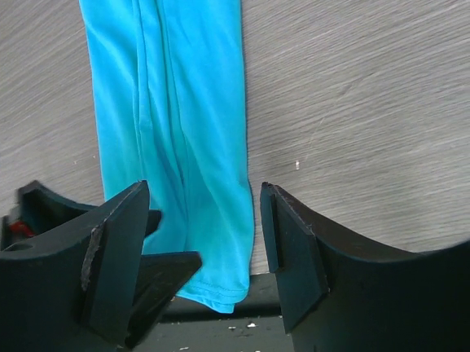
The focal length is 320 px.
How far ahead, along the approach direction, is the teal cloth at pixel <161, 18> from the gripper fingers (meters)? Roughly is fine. 0.25 meters
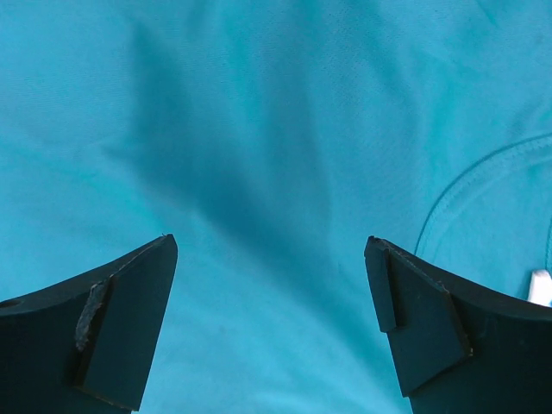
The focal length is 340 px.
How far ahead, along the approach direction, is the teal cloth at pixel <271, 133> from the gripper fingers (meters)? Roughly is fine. 0.07 meters
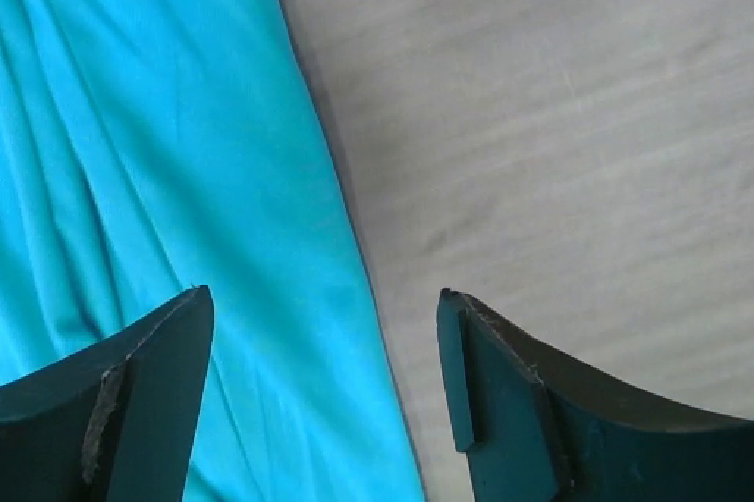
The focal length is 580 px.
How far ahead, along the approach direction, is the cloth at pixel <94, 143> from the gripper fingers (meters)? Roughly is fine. 0.09 meters
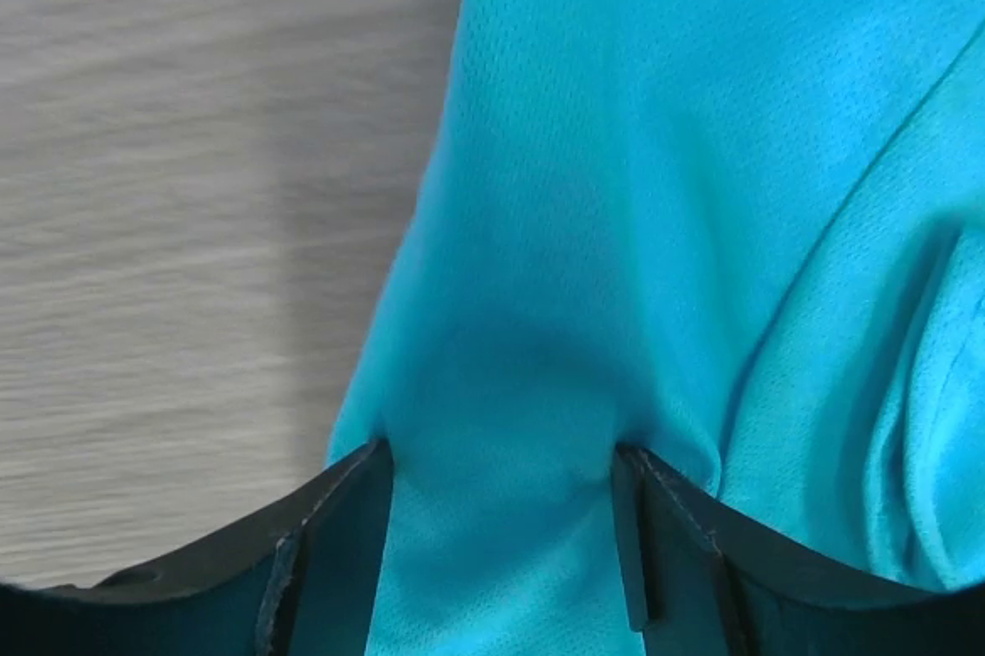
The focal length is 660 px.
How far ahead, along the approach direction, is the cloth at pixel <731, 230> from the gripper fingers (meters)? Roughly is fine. 0.04 meters
